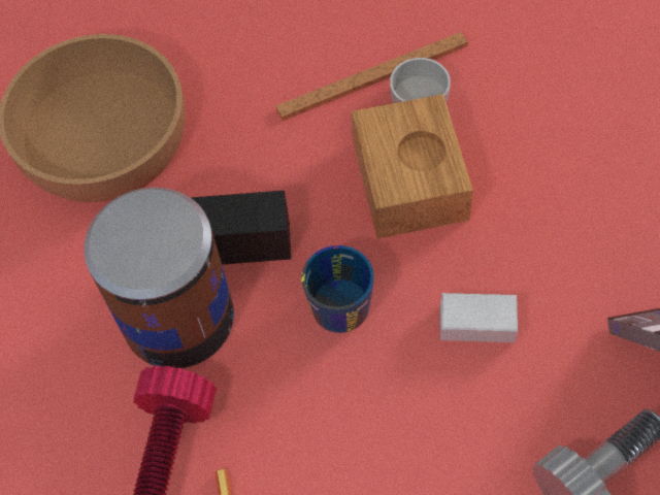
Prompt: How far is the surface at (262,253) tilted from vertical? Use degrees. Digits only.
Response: 0

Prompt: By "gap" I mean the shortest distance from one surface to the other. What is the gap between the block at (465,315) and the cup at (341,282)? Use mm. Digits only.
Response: 45

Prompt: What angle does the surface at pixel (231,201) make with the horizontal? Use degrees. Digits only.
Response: 0

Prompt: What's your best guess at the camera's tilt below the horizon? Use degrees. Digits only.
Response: 61

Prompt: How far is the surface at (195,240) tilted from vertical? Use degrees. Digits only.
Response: 90

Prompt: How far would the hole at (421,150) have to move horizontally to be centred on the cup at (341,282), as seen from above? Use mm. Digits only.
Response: 111

